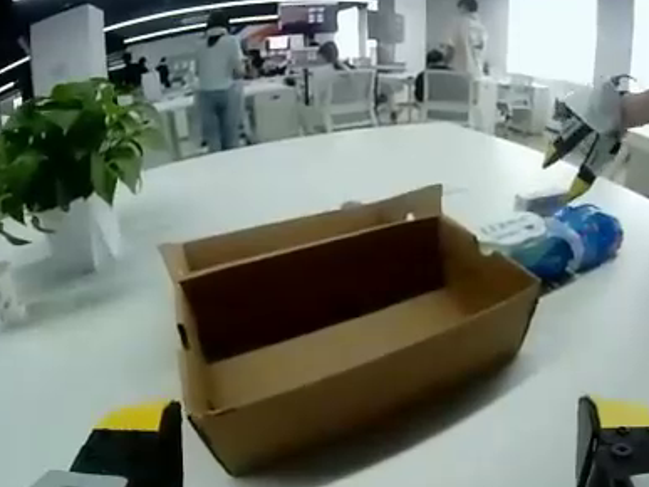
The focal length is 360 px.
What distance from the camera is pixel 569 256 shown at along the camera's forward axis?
38.3 cm

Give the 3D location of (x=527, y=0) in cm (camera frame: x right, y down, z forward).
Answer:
(307.9, -396.5, 401.6)

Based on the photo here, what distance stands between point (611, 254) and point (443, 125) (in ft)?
3.097

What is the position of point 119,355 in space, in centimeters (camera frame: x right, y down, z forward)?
(-24.0, 12.5, 34.7)

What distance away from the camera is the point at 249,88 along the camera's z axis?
3116mm

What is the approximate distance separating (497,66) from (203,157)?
223.57 inches

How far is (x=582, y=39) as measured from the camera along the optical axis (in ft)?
11.374

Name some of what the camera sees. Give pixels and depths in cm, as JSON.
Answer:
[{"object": "shoe box", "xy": [342, 323], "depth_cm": 37.3}]

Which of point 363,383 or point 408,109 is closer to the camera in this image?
point 363,383

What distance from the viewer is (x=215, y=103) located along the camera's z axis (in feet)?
8.509

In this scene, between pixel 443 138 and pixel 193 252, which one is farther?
pixel 443 138

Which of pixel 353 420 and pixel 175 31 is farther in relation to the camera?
pixel 175 31

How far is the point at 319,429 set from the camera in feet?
0.753

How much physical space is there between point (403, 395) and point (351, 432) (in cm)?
5.0

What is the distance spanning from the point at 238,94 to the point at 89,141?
2526 millimetres

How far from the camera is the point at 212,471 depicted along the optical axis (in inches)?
9.12

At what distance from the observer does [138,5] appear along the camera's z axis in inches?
176.00

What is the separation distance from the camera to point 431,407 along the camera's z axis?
0.269m
